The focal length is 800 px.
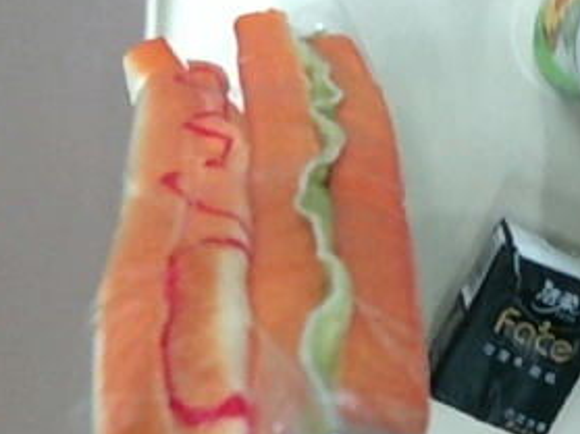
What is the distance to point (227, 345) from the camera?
111 mm

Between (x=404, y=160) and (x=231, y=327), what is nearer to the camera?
(x=231, y=327)

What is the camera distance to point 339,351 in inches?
4.38

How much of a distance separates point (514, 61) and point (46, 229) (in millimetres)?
198

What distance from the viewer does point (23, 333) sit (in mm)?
347

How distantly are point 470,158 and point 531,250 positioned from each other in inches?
1.70

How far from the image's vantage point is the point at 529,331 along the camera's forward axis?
301 mm

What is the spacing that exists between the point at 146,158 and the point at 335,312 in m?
0.047

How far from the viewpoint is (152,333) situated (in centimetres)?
11.4

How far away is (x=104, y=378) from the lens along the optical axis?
0.113m

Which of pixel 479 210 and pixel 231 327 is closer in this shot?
pixel 231 327

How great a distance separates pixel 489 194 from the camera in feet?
1.040

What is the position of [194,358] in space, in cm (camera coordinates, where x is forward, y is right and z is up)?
(11.1, -1.2, -1.9)

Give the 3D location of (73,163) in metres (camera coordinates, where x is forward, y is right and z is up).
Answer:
(0.325, -0.085, 0.022)

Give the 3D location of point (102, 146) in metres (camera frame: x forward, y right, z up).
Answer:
(0.322, -0.074, 0.029)

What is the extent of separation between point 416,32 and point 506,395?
143 mm

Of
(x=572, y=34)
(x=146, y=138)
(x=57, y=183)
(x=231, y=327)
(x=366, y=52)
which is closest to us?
(x=231, y=327)

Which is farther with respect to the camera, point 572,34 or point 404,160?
point 404,160

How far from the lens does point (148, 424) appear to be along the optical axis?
107 mm

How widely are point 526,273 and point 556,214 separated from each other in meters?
0.036

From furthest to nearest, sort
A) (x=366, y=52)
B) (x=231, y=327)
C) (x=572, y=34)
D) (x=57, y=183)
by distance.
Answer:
(x=57, y=183)
(x=366, y=52)
(x=572, y=34)
(x=231, y=327)

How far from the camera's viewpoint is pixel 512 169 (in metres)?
0.313
